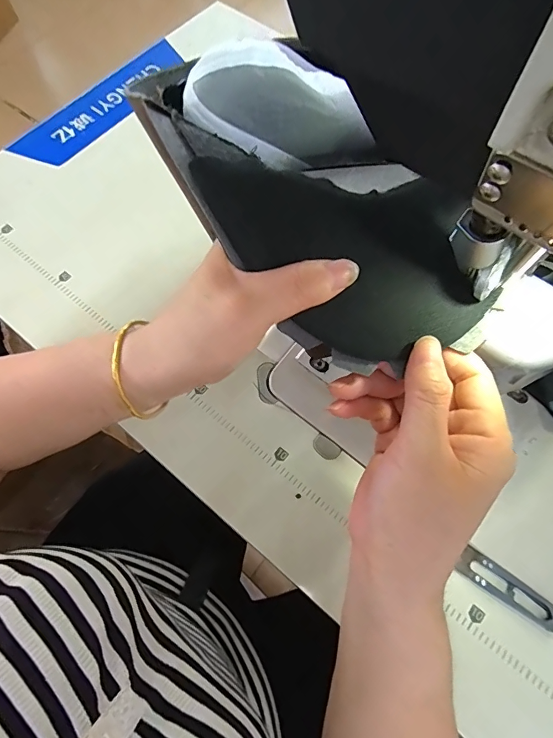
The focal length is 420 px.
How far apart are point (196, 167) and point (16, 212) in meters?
0.390

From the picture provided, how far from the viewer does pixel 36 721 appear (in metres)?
0.169

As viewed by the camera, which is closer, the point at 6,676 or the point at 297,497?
the point at 6,676

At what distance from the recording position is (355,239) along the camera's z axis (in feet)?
0.718

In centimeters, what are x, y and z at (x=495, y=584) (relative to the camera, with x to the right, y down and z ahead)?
(17.6, 17.3, 34.0)

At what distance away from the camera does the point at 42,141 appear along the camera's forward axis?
528mm

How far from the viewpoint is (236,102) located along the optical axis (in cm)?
23.8

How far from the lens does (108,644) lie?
0.684 ft

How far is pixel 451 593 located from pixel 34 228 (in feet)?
1.817

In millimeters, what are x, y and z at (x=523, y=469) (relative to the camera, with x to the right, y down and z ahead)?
(216, 88, 369)

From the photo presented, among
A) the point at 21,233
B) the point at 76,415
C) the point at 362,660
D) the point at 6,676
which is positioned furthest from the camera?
the point at 21,233

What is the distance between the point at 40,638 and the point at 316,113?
311 mm

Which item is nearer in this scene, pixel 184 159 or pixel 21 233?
pixel 184 159

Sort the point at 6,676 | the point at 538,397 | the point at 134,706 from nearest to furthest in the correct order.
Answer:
the point at 6,676 < the point at 134,706 < the point at 538,397

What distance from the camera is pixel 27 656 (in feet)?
0.601

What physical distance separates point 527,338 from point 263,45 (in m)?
0.217

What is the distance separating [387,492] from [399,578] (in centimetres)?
3.8

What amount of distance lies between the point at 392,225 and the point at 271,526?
25.9 cm

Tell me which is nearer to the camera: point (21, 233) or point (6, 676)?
point (6, 676)

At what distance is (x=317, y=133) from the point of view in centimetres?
26.4

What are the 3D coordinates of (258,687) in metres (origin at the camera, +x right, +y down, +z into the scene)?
(-0.016, 0.283, 0.377)

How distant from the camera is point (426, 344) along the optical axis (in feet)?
0.684

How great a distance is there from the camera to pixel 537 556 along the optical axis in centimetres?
35.0
